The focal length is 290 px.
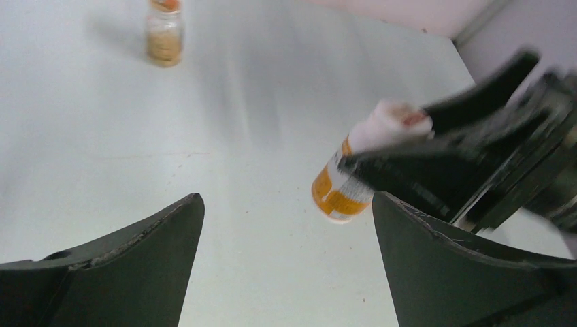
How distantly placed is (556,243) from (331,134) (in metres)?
0.526

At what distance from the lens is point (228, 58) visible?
0.496 metres

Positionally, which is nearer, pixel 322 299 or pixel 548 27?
pixel 322 299

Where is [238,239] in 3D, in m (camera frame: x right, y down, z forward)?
(-0.065, 0.094, 0.364)

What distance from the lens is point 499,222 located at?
0.167 metres

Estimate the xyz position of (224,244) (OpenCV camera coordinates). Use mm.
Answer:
(-80, 98, 355)

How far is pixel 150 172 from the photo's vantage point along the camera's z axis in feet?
1.184

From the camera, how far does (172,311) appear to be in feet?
0.365

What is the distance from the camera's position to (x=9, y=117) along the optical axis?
13.06 inches

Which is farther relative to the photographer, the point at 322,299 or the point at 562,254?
the point at 562,254

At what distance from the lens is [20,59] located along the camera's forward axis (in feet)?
1.201

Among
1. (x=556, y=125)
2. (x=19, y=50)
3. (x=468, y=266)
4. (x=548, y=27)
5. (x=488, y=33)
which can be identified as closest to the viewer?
(x=468, y=266)

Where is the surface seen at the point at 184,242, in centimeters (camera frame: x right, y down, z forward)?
(-4.5, 3.3, 12.3)

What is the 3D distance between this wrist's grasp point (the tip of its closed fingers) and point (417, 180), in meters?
0.085

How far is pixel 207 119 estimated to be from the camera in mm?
426

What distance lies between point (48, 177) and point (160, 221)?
30.7cm

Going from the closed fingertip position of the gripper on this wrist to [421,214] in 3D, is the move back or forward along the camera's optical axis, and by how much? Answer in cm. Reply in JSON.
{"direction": "back", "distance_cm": 3.7}

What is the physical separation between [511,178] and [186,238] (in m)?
0.159

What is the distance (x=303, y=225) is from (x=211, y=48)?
33.1cm

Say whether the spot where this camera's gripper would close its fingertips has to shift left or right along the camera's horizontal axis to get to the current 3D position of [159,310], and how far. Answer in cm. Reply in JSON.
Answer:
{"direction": "left", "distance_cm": 4.3}

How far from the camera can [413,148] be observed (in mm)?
176

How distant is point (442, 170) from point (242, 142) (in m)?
0.310

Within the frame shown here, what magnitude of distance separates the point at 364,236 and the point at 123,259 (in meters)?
0.394

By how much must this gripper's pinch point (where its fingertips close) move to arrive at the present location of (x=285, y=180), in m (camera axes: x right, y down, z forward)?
(-0.006, 0.005, 0.278)

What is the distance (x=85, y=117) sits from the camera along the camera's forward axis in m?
0.362

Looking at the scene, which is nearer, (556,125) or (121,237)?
(121,237)

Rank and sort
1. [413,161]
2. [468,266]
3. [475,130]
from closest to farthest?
[468,266] → [475,130] → [413,161]
